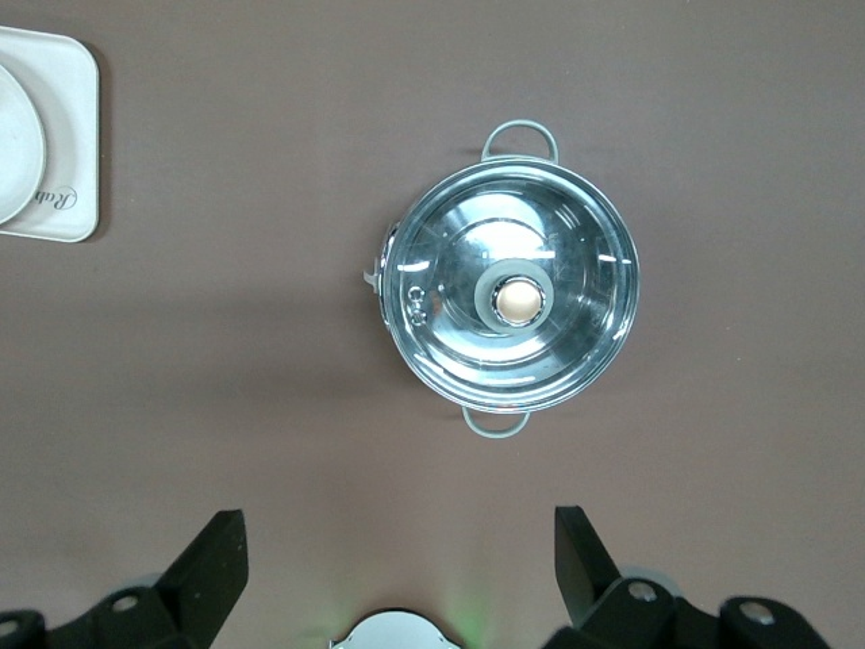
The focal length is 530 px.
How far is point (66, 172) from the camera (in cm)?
58.6
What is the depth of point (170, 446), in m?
0.664
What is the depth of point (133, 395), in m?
0.649
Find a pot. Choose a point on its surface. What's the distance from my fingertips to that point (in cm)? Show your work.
Where the fingertips would meet: at (401, 517), depth ≈ 16.4 cm
Pot: at (506, 277), depth ≈ 45.3 cm
Ahead = object depth - fingertip depth = 45.3 - 16.4 = 28.9 cm
Right of the fingertips ≈ 7.1 cm
Down from the fingertips ≈ -10.2 cm
Distance = √(ahead² + right² + down²) = √(28.9² + 7.1² + (-10.2)²) = 31.5 cm
